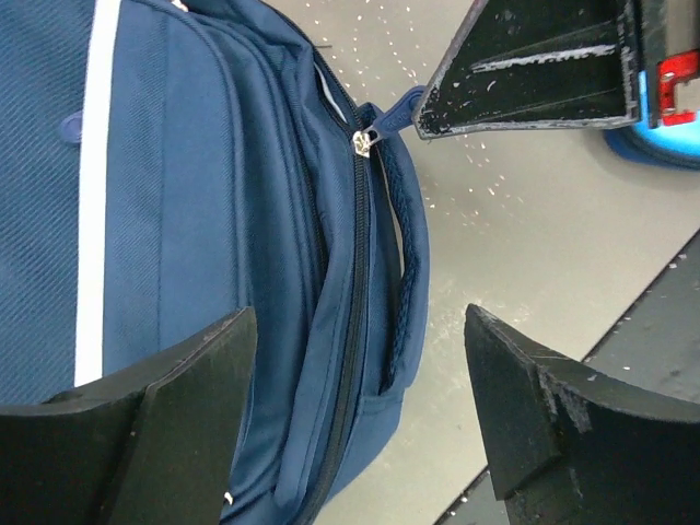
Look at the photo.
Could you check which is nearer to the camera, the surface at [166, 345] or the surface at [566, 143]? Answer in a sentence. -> The surface at [166, 345] is nearer the lens.
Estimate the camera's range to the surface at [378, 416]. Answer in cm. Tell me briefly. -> 19.6 cm, roughly.
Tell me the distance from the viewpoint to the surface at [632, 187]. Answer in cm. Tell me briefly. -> 29.0 cm, roughly.
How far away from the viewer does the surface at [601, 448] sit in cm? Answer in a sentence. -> It's 6.3 cm away.
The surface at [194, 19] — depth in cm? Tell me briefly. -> Approximately 19.5 cm.
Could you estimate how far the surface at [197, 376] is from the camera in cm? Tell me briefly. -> Maybe 9.7 cm.
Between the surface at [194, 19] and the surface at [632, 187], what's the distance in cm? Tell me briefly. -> Straight line: 28.8 cm.
